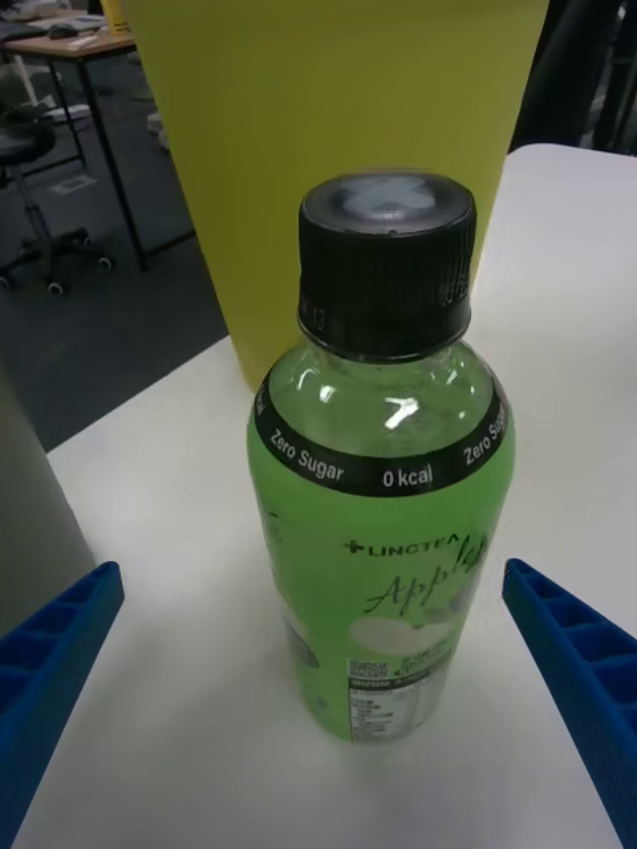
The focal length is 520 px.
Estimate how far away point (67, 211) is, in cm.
248.1
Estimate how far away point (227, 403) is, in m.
0.366
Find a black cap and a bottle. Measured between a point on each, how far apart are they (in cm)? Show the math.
Black cap: at (381, 267), depth ≈ 8.1 cm
Bottle: at (381, 472), depth ≈ 9.8 cm
Difference in the image plane ≈ 3.3 cm
Depth difference = 9.8 - 8.1 = 1.7 cm
Total distance = sqrt(difference in the image plane^2 + depth difference^2) = sqrt(3.3^2 + 1.7^2) = 3.7 cm
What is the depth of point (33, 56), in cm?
163.9
